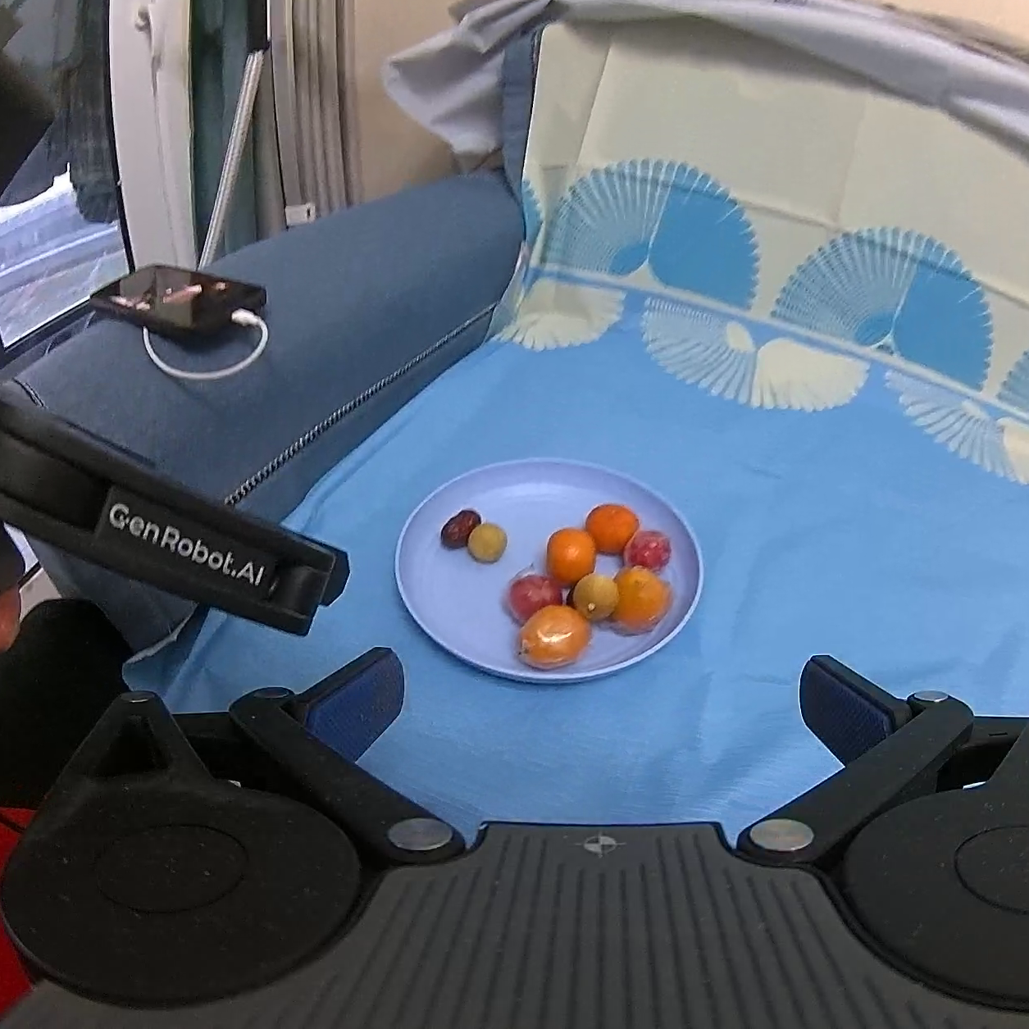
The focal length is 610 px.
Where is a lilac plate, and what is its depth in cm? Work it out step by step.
Pixel: (444, 628)
Opposite edges: (394, 570), (702, 570)
Apparent size = 702 − 394 = 308 px
Real size ≈ 19.6 cm
Depth = focal length × real size ÷ apparent size = 610 × 19.6 ÷ 308 = 38.8 cm
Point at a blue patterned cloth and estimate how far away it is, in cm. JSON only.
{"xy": [895, 579], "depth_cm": 42.2}
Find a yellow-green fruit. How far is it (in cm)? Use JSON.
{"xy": [487, 544], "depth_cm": 40.0}
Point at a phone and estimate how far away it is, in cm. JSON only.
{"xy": [179, 293], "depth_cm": 34.7}
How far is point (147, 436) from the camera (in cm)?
29.6
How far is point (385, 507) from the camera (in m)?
0.441
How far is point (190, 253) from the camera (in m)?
0.849
